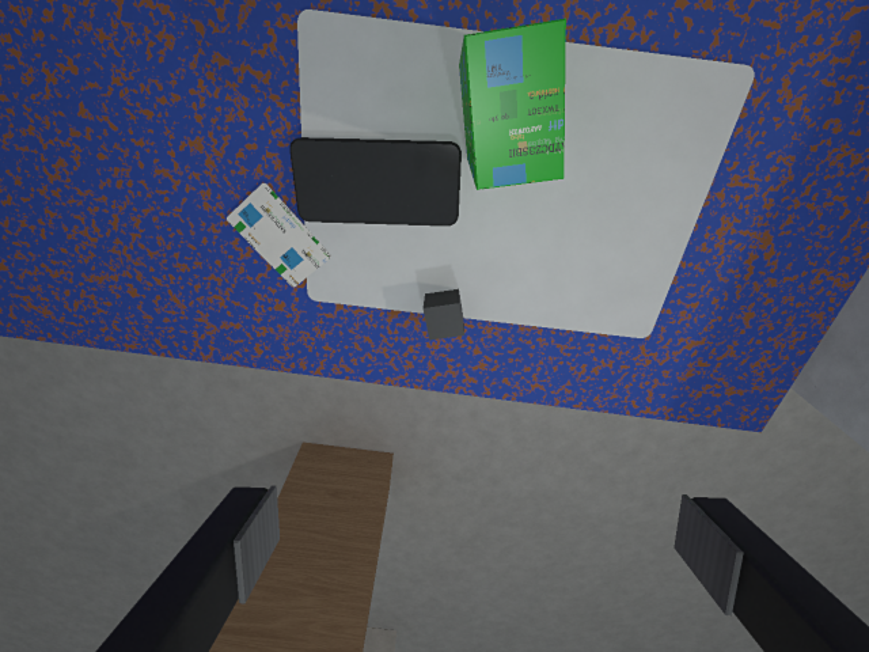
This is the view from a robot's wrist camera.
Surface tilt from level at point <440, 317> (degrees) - 0 degrees
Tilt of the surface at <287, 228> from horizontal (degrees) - 0 degrees
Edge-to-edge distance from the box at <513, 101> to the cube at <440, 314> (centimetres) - 12 centimetres
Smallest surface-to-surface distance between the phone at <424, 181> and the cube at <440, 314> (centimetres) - 6 centimetres
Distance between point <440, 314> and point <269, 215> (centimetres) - 18 centimetres
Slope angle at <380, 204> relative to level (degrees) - 0 degrees
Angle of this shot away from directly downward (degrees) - 28 degrees
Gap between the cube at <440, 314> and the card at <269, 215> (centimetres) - 10 centimetres
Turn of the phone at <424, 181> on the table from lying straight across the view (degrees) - 1 degree
